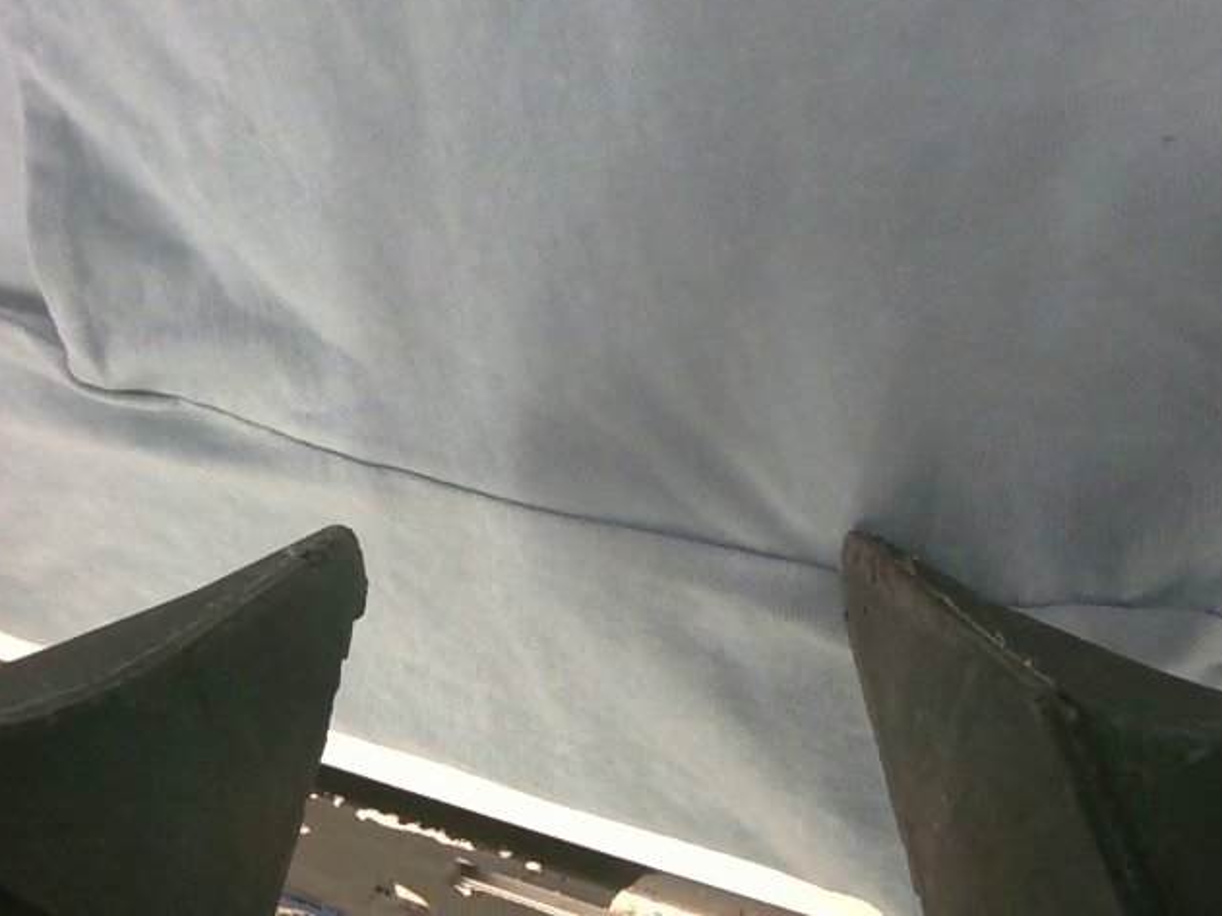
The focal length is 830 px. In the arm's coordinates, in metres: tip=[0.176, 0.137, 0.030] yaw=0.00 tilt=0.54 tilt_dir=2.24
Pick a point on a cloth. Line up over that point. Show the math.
Cloth: pixel (603, 287)
Where the gripper would land: (641, 499)
Gap right in the image ≈ -0.006 m
Gap up in the image ≈ 0.042 m
Image right, in the arm's axes = (cos(yaw), sin(yaw)) = (cos(0.00), sin(0.00)) = (1.000, 0.000)
Image up, in the arm's axes = (-sin(yaw), cos(yaw)) = (0.000, 1.000)
Move = gap right · image right + gap up · image up = -0.006 · (1.000, 0.000) + 0.042 · (0.000, 1.000) = (-0.006, 0.042) m
New position = tip + move = (0.176, 0.137) + (-0.006, 0.042) = (0.170, 0.179) m
Distance to move = √((-0.006)² + 0.042²) = 0.042 m
Lined up before moving (within 0.02 m)? 0.042 ≥ 0.02, so no
